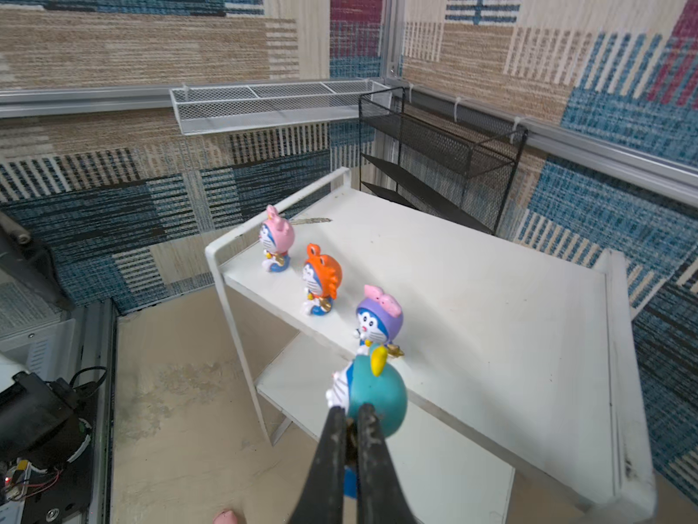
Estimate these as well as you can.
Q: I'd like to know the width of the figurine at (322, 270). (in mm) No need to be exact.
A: ~26 millimetres
